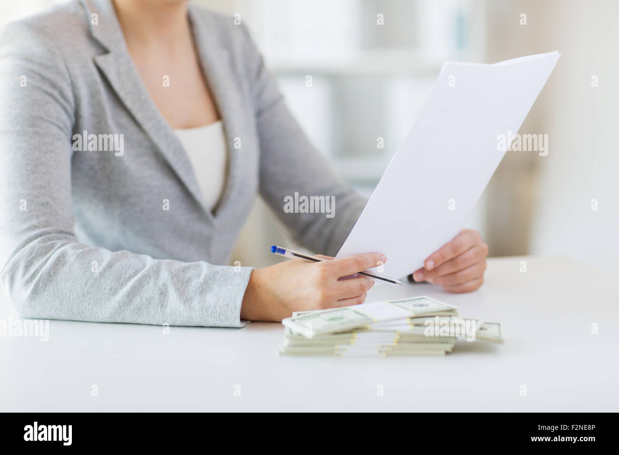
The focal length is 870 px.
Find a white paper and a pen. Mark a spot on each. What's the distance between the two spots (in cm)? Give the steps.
White paper: at (447, 159), depth ≈ 90.8 cm
Pen: at (318, 260), depth ≈ 94.2 cm
Offset across the image ≈ 17.0 cm
Depth offset = 94.2 - 90.8 = 3.4 cm
Distance = sqrt(offset across the image^2 + depth offset^2) = sqrt(17.0^2 + 3.4^2) = 17.3 cm
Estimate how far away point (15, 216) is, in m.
0.960
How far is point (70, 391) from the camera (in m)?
0.773
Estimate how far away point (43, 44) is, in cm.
106.8
